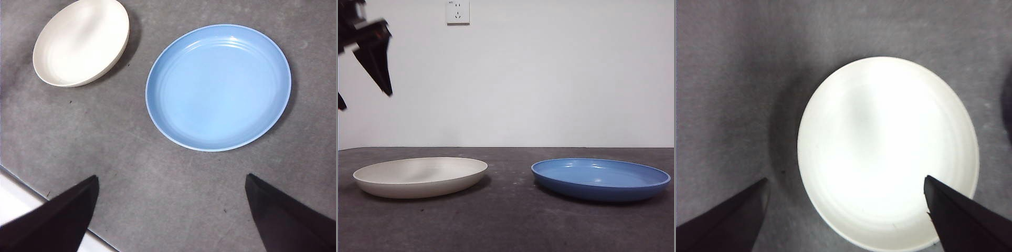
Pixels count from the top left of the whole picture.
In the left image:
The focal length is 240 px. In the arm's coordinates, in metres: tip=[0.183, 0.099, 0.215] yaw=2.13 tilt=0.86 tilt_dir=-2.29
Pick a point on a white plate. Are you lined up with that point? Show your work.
White plate: pixel (81, 42)
Where the gripper would land if it went straight down: (221, 214)
Error right in the image ≈ -0.241 m
Error up in the image ≈ 0.317 m
Image right, in the arm's axes = (cos(yaw), sin(yaw)) = (cos(2.13), sin(2.13)) = (-0.531, 0.848)
Image up, in the arm's axes = (-sin(yaw), cos(yaw)) = (-0.848, -0.531)
Move = error right * image right + error up * image up = -0.241 * (-0.531, 0.848) + 0.317 * (-0.848, -0.531) = (-0.141, -0.373) m
New position = tip + move = (0.183, 0.099) + (-0.141, -0.373) = (0.042, -0.274) m
Length of the move = sqrt((-0.141)^2 + (-0.373)^2) = 0.399 m
Lined up (within 0.02 m)? 0.399 >= 0.02, so no
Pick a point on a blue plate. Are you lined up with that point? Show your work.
Blue plate: pixel (217, 86)
Where the gripper would land if it went straight down: (221, 214)
Error right in the image ≈ 0.010 m
Error up in the image ≈ 0.176 m
Image right, in the arm's axes = (cos(yaw), sin(yaw)) = (cos(2.13), sin(2.13)) = (-0.531, 0.848)
Image up, in the arm's axes = (-sin(yaw), cos(yaw)) = (-0.848, -0.531)
Move = error right * image right + error up * image up = 0.010 * (-0.531, 0.848) + 0.176 * (-0.848, -0.531) = (-0.155, -0.085) m
New position = tip + move = (0.183, 0.099) + (-0.155, -0.085) = (0.028, 0.014) m
Length of the move = sqrt((-0.155)^2 + (-0.085)^2) = 0.177 m
Lined up (within 0.02 m)? 0.177 >= 0.02, so no
